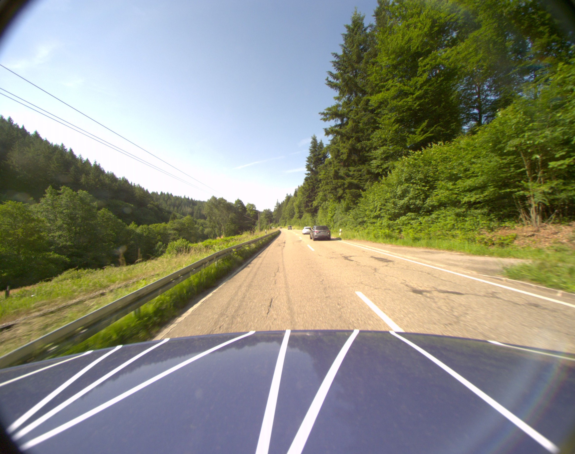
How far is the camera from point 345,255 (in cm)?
1103

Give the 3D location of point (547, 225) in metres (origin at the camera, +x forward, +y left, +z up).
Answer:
(9.41, -12.09, 0.19)

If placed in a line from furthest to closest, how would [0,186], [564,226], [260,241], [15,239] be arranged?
1. [0,186]
2. [15,239]
3. [260,241]
4. [564,226]

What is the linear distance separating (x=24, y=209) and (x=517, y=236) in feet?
183

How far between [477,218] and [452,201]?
65.9 inches

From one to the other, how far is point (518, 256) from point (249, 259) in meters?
11.4

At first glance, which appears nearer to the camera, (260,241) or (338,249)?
(338,249)

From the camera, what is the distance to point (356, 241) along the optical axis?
61.7 feet

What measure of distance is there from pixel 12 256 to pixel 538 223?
55.1m

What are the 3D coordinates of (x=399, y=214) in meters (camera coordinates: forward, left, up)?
(17.41, -9.56, 1.28)

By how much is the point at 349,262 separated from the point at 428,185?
430 inches

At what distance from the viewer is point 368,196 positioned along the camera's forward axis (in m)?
21.8

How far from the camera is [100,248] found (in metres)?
61.3

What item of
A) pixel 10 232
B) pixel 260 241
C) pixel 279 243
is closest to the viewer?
pixel 260 241

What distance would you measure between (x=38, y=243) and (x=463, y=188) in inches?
2156

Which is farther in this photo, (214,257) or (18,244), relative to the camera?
(18,244)

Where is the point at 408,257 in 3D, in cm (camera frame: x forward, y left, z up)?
(960, -570, -135)

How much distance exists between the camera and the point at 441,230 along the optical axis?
46.1 feet

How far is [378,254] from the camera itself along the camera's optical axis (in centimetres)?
1092

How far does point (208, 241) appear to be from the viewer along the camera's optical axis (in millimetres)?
40872

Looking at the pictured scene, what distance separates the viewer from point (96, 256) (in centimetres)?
5788

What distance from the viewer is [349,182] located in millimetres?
25363

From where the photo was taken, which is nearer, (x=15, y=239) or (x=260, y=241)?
(x=260, y=241)
